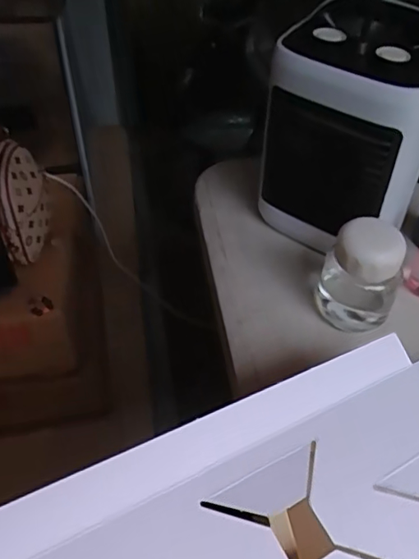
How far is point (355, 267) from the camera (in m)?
0.471
